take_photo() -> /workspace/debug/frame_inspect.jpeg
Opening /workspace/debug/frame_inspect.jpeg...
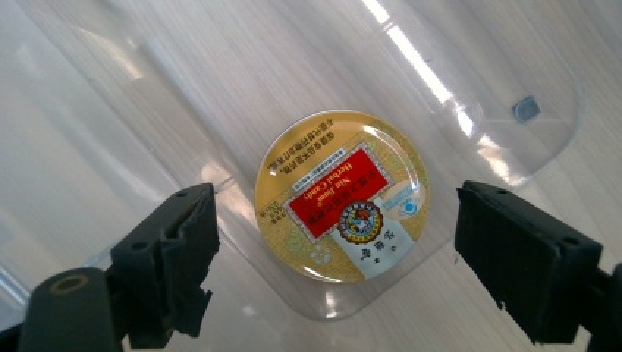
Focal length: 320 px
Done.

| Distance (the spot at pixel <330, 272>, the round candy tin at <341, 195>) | 3 centimeters |
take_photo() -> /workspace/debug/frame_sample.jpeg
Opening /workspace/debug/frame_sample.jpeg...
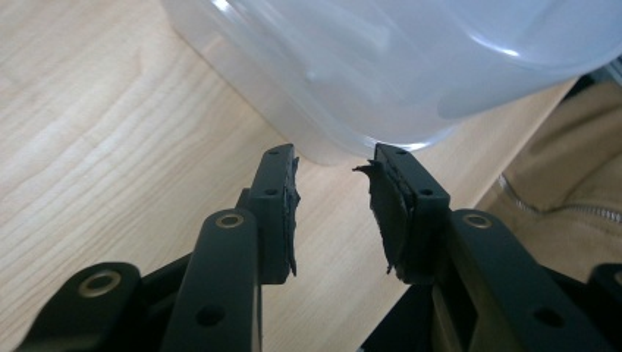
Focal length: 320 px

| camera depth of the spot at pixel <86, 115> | 21 centimeters |
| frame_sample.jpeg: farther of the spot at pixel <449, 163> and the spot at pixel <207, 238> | the spot at pixel <449, 163> |
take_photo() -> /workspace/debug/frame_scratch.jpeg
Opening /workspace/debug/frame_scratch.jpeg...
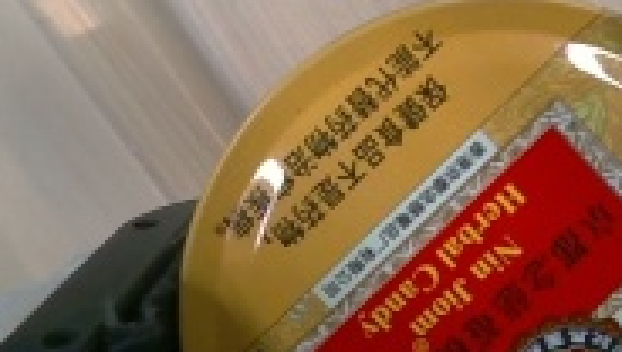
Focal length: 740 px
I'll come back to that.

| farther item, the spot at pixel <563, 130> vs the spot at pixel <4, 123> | the spot at pixel <4, 123> |
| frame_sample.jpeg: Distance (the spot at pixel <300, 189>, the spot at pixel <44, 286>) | 17 centimeters |
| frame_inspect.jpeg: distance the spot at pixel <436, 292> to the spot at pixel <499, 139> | 8 centimeters |
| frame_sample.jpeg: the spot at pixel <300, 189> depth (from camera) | 23 centimeters |
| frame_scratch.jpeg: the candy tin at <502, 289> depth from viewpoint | 7 centimeters |
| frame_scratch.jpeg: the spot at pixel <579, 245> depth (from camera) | 7 centimeters |
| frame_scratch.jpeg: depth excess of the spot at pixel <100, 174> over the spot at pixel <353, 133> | 13 centimeters |
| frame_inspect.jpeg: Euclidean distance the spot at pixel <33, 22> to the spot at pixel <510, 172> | 23 centimeters |
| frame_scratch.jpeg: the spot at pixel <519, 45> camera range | 7 centimeters |
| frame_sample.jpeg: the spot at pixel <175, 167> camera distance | 22 centimeters |
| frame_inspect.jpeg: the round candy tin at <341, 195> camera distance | 13 centimeters |
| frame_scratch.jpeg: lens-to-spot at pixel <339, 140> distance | 7 centimeters |
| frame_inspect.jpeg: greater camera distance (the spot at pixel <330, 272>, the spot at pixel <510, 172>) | the spot at pixel <510, 172> |
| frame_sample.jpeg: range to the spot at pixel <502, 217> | 29 centimeters |
